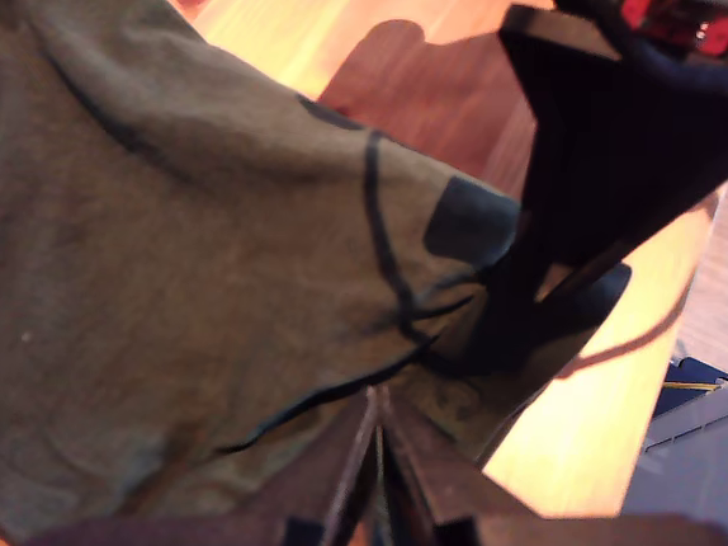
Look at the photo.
distance the underwear at (174, 286) and the spot at (369, 55)
No need to be exact.
Answer:
13 centimetres
How far is the spot at (208, 273) to the spot at (379, 530)? No need to be exact.
Answer:
10 centimetres
Report the depth value at the spot at (79, 89). No need to be exact.
Answer:
23 centimetres
Depth to the underwear at (174, 286), please. No need to be exact.
Answer:
20 centimetres
Between the spot at (428, 52) and the spot at (208, 273), which is further from where the shot was taken?
Answer:
the spot at (428, 52)
Find the depth of the spot at (516, 330). No need to be exact.
Answer:
19 centimetres
Can you tell if the spot at (661, 147) is more than 20 centimetres away from the camera? True or false?
Answer:
false
